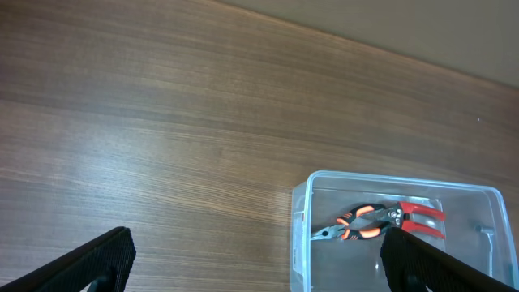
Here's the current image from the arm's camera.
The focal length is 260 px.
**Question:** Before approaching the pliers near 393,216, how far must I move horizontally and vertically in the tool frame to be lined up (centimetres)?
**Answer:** 22.1 centimetres to the right, then 22.3 centimetres down

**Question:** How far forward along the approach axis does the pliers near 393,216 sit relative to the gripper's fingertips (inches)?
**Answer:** 10.6 inches

